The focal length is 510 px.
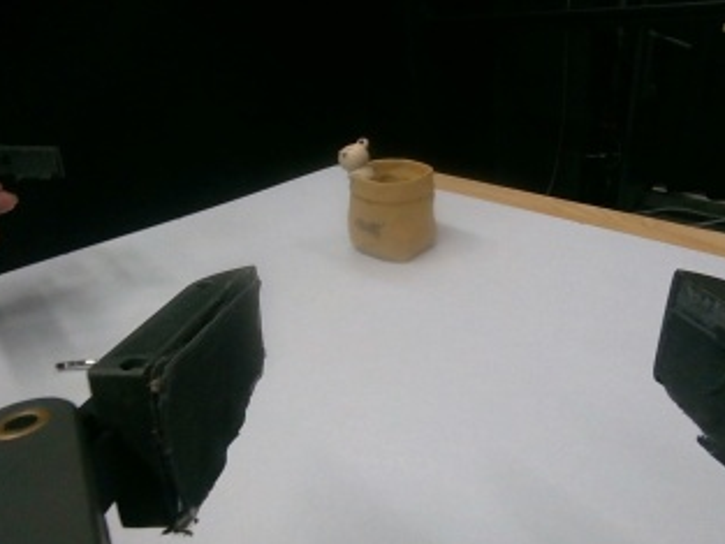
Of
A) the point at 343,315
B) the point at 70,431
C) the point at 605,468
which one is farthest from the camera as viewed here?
the point at 343,315

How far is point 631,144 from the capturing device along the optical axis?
1.52 meters

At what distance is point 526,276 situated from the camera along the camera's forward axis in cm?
41.6

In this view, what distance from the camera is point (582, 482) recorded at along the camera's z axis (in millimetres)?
236

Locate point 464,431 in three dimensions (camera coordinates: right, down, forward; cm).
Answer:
(5.7, 8.9, 27.5)

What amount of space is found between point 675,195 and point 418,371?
2222mm

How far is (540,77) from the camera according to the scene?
1513mm

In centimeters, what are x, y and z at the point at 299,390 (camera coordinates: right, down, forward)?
(-3.9, 7.5, 32.6)

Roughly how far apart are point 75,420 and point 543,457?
0.784ft

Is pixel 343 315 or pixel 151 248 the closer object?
pixel 343 315

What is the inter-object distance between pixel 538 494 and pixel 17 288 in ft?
1.66

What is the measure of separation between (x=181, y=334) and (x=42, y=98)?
827 mm

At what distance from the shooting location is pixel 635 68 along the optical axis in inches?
56.33

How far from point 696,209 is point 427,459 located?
216.0 cm

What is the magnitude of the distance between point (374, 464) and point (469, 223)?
0.32 m

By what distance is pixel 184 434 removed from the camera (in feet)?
0.24

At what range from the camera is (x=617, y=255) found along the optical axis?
0.43 meters

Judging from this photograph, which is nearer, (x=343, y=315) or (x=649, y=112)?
(x=343, y=315)

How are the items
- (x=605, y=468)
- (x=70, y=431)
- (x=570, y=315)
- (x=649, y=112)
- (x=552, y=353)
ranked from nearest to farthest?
(x=70, y=431) < (x=605, y=468) < (x=552, y=353) < (x=570, y=315) < (x=649, y=112)

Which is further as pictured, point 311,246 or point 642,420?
point 311,246

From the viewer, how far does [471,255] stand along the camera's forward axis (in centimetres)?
46.2

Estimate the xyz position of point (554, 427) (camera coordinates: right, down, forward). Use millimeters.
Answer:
(107, 86, 269)

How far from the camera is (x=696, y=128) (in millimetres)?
1891
